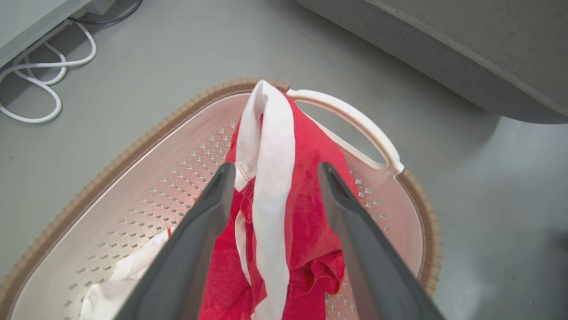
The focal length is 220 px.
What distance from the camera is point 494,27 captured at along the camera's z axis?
222 millimetres

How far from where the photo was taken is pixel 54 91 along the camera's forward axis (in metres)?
0.355

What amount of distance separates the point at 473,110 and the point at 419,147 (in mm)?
138

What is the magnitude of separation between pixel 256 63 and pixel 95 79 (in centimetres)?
28.9

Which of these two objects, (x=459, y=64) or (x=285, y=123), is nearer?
(x=285, y=123)

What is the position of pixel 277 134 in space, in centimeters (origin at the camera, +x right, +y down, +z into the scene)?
(-0.3, -1.0, 11.6)

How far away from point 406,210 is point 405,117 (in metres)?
0.252

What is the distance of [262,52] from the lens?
411mm

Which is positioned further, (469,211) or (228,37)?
(228,37)

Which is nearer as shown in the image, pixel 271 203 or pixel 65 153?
pixel 271 203

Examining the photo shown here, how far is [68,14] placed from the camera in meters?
0.340

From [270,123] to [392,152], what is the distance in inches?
3.96

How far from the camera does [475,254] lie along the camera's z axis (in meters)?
0.291

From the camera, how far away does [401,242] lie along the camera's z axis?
17.2 cm

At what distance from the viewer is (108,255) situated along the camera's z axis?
0.662 feet

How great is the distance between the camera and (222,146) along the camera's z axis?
249 millimetres

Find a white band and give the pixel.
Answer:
(270,146)

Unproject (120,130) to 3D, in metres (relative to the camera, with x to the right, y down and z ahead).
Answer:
(-0.261, -0.038, 0.342)
